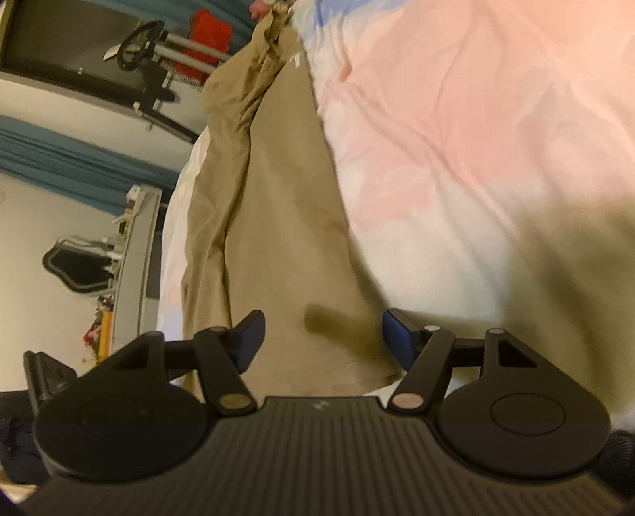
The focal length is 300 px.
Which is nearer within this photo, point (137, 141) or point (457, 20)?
point (457, 20)

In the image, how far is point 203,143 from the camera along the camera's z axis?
1.873 ft

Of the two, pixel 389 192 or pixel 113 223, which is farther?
pixel 113 223

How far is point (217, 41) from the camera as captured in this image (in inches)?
38.28

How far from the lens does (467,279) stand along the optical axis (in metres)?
0.138

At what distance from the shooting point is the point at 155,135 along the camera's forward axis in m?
1.750

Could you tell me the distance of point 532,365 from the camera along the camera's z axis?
64 millimetres

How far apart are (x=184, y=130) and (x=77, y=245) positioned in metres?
1.204

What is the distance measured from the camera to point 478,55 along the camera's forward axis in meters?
0.148

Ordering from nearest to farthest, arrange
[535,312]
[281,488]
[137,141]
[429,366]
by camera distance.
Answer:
[281,488] → [429,366] → [535,312] → [137,141]

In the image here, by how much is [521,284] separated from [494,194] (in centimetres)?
5.1

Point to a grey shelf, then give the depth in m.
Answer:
(135, 258), 1.400 m

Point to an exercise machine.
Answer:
(155, 68)

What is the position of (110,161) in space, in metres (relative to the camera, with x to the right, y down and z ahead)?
(-1.561, -0.643, 1.684)

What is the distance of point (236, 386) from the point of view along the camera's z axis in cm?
6.3

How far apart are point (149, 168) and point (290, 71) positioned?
2038mm

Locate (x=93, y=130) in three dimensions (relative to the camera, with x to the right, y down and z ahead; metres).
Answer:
(-1.664, -0.857, 1.529)

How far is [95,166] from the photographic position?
5.405 feet

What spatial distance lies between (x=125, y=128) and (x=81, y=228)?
79.8 centimetres
